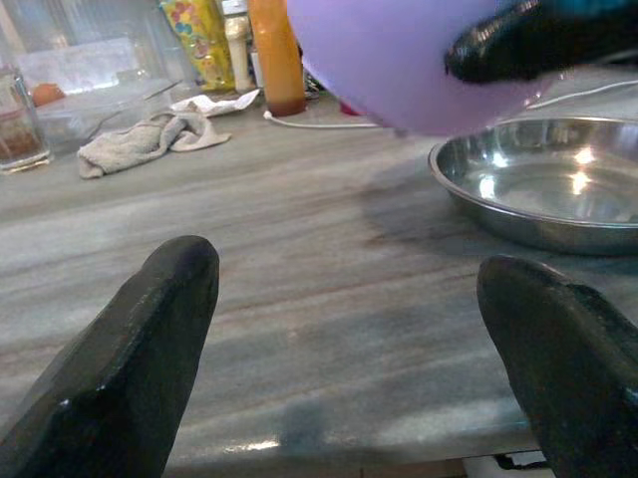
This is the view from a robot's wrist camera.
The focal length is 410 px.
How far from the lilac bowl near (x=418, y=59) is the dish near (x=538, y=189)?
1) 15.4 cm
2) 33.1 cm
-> 1
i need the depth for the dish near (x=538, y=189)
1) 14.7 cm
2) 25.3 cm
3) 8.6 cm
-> 2
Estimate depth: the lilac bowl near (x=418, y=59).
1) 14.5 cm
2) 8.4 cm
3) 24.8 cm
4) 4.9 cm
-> 1
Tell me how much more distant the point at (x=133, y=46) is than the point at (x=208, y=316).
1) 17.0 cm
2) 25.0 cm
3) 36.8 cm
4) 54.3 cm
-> 4
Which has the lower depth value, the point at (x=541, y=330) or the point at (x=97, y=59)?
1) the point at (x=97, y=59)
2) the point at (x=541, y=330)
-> 2
